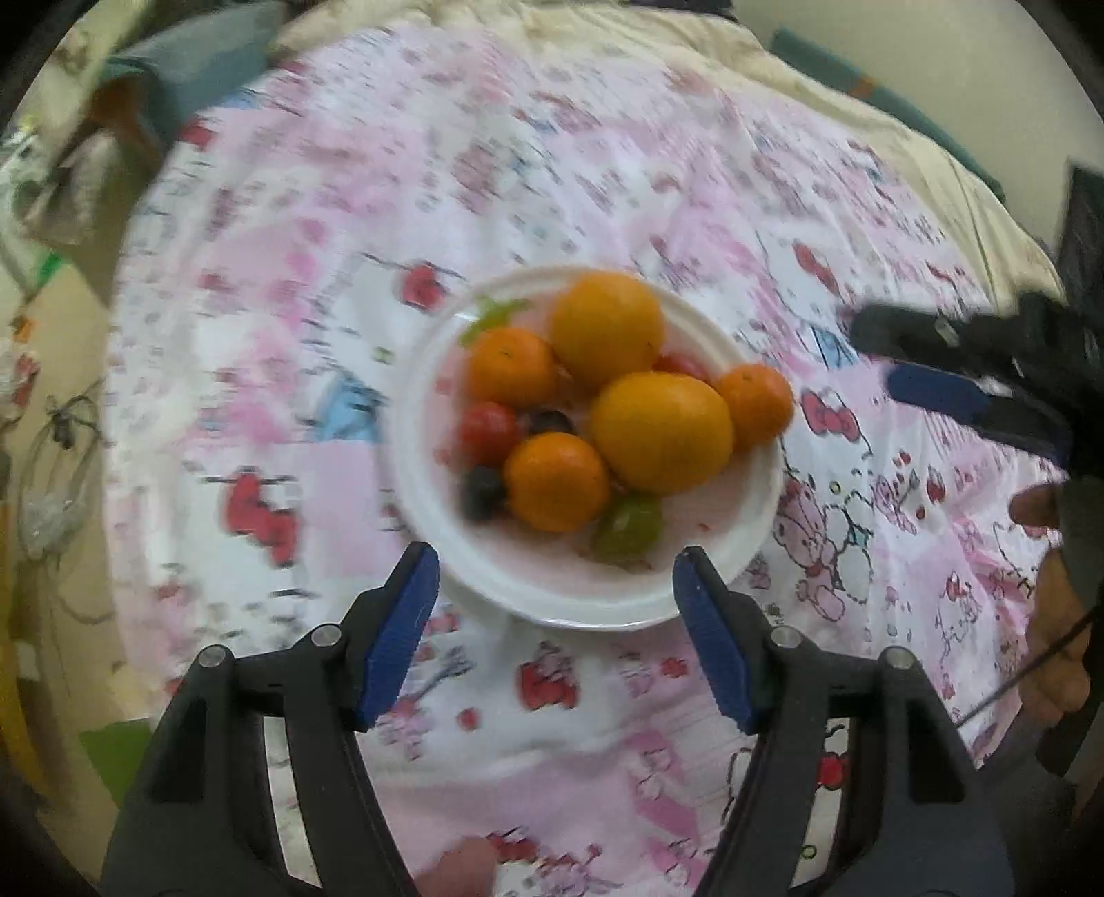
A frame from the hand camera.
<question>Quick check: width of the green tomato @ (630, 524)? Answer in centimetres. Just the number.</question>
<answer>2.9</answer>
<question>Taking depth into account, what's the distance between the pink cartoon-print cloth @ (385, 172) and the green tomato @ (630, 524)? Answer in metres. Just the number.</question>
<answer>0.317</answer>
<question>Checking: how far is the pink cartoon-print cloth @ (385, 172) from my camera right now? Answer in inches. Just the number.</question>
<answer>10.7</answer>
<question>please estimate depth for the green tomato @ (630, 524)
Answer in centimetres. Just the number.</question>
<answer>18.0</answer>
